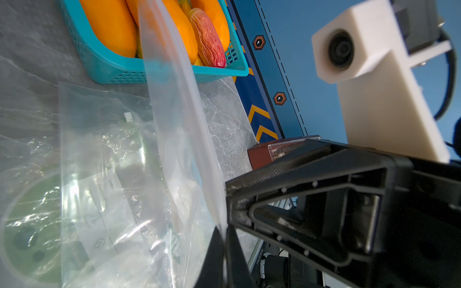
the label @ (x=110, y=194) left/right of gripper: Left.
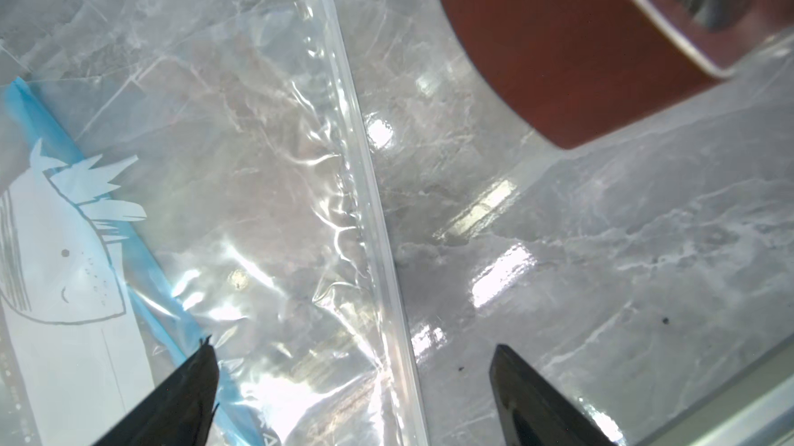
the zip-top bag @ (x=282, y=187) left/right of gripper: Left.
